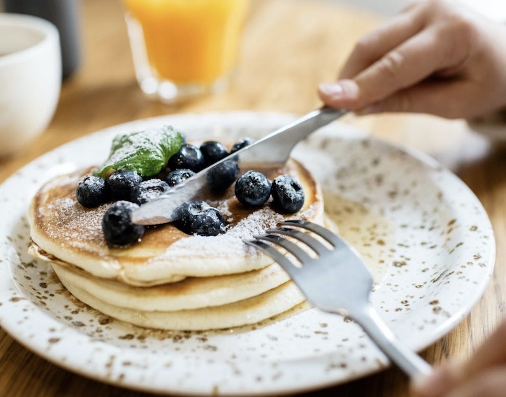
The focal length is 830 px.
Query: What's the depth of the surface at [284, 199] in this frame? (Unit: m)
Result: 0.346 m
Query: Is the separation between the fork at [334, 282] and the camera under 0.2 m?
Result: No
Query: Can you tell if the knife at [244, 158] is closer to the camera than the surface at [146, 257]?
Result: No
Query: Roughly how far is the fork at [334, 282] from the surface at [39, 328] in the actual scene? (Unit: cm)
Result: 10.7 cm
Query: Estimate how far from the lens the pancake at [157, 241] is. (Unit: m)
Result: 0.327 m
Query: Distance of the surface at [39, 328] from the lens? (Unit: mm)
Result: 297 mm
